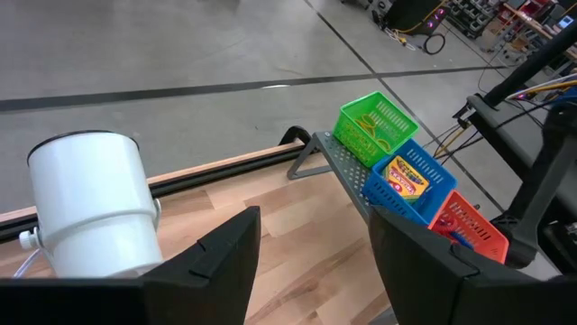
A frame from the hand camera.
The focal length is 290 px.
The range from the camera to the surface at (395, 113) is 57 cm.
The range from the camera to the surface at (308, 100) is 239 cm.
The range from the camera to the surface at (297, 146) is 66 cm.
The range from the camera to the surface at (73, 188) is 28 cm.
